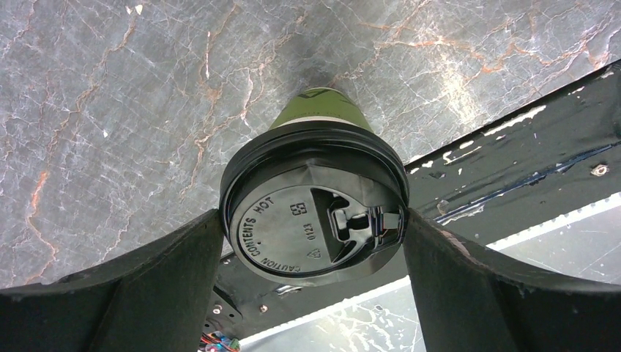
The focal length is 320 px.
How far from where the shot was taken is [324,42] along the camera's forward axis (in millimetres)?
225

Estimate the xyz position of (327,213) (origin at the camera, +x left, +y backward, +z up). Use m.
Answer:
(-0.005, -0.134, -0.015)

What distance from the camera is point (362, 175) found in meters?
0.130

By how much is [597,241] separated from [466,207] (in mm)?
138

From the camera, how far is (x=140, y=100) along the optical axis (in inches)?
9.95

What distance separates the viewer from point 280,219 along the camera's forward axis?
133 mm

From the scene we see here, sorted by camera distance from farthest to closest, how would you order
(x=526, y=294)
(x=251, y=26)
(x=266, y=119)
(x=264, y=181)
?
(x=266, y=119) → (x=251, y=26) → (x=264, y=181) → (x=526, y=294)

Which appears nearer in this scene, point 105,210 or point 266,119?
point 266,119

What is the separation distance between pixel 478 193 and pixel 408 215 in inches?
6.98

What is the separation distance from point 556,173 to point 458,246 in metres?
0.232

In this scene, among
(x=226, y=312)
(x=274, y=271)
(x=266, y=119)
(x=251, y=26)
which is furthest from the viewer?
(x=226, y=312)

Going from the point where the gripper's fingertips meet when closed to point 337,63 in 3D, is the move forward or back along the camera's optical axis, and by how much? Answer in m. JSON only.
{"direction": "forward", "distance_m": 0.082}

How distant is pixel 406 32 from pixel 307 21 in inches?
2.70

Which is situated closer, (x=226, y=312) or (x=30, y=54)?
(x=30, y=54)

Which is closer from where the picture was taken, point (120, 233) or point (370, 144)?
point (370, 144)

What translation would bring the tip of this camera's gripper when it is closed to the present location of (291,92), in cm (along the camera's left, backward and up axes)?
(1.7, -9.4, 8.4)

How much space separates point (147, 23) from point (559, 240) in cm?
40.1

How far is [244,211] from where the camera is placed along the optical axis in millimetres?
130

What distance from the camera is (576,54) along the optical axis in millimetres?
221

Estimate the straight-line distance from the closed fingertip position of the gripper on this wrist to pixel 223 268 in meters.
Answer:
0.233

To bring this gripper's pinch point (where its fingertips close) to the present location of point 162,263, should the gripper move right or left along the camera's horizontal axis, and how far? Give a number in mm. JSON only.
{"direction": "left", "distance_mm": 41}

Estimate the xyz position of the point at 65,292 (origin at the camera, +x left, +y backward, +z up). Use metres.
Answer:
(0.047, -0.059, -0.022)

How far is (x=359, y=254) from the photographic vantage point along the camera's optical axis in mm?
145

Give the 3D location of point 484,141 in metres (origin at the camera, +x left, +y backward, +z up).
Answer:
(-0.138, -0.257, 0.029)

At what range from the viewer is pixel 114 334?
0.068 meters

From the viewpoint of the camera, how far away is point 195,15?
220 mm

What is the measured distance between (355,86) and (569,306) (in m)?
0.209
